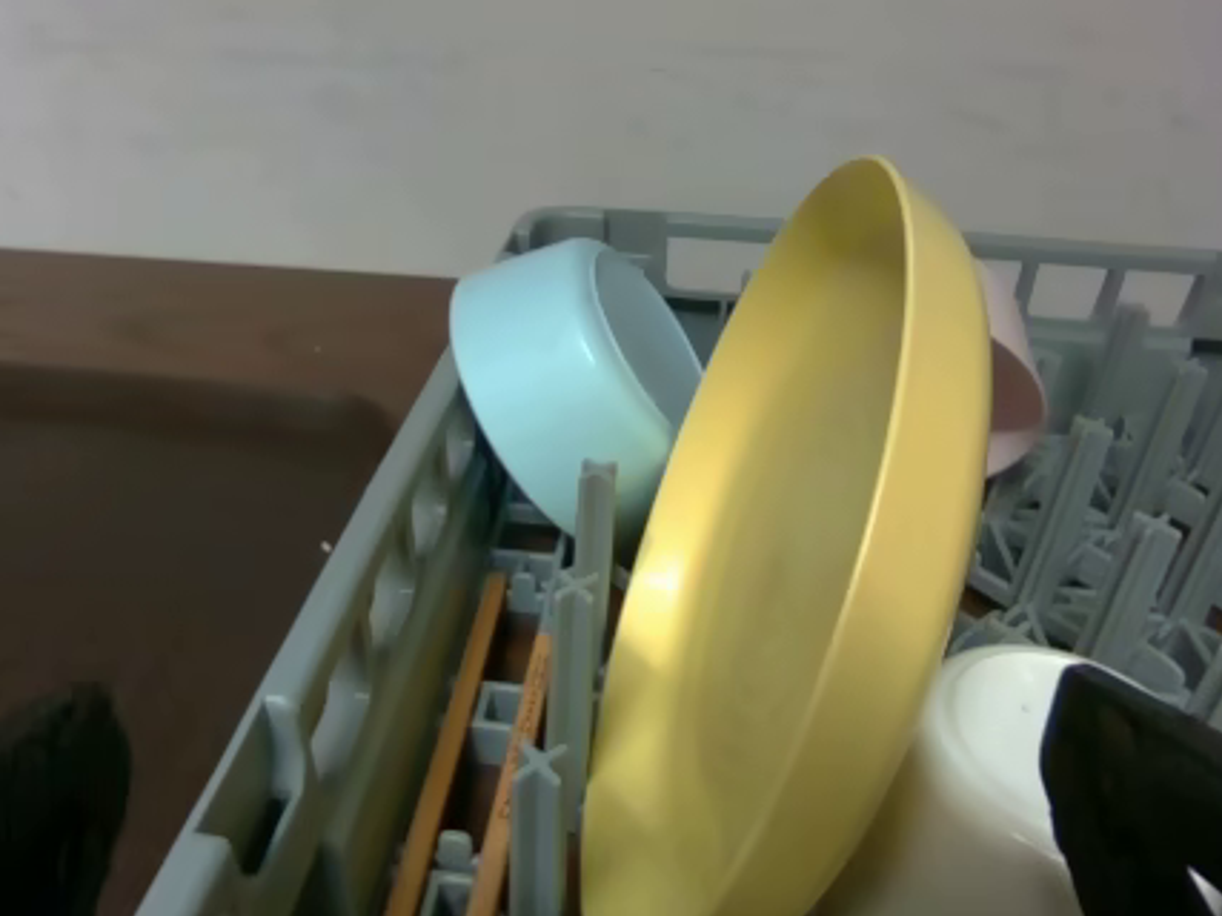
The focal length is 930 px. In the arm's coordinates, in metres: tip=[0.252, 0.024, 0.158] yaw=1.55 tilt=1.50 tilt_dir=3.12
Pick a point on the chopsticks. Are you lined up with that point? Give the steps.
Chopsticks: pixel (453, 734)
Spot straight below the gripper: below the image
Error right in the image: about -0.035 m
Error up in the image: about 0.130 m
Image right, in the arm's axes = (cos(yaw), sin(yaw)) = (cos(1.55), sin(1.55)) = (0.021, 1.000)
Image up, in the arm's axes = (-sin(yaw), cos(yaw)) = (-1.000, 0.021)
Move = error right * image right + error up * image up = -0.035 * (0.021, 1.000) + 0.130 * (-1.000, 0.021) = (-0.131, -0.032) m
Target = tip + move = (0.252, 0.024) + (-0.131, -0.032) = (0.121, -0.008) m
Distance to move = sqrt((-0.131)^2 + (-0.032)^2) = 0.135 m
Lined up (within 0.02 m)? 0.135 >= 0.02, so no
